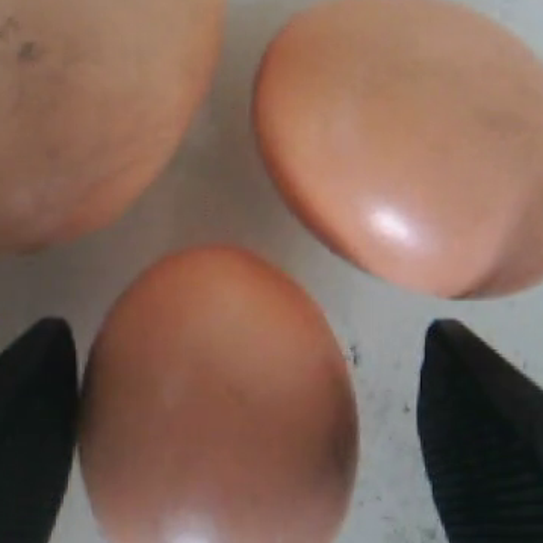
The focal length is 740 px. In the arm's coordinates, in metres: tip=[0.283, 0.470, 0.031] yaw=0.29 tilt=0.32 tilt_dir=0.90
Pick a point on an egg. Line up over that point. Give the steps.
Egg: at (218, 449)
Going straight down, the gripper lands at: (251, 370)
Offset right in the image ≈ -0.011 m
Offset up in the image ≈ 0.001 m
Image right, in the arm's axes = (cos(yaw), sin(yaw)) = (cos(0.29), sin(0.29)) = (0.958, 0.286)
Image up, in the arm's axes = (-sin(yaw), cos(yaw)) = (-0.286, 0.958)
Move = offset right · image right + offset up · image up = -0.011 · (0.958, 0.286) + 0.001 · (-0.286, 0.958) = (-0.011, -0.002) m
Target = tip + move = (0.283, 0.470) + (-0.011, -0.002) = (0.272, 0.468) m
Distance to move = √((-0.011)² + (-0.002)²) = 0.011 m
Already lined up (within 0.02 m)? 0.011 < 0.02, so yes
